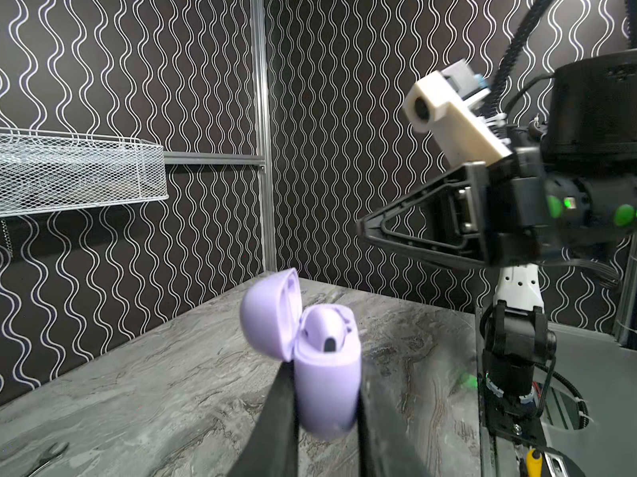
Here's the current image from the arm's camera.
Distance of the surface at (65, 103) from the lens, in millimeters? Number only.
535
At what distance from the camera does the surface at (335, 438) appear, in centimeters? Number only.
6.6
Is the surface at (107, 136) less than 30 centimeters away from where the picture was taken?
No
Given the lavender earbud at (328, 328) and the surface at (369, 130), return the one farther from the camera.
surface at (369, 130)
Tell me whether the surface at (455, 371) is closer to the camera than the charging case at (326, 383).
No
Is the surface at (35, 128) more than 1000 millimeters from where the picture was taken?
No
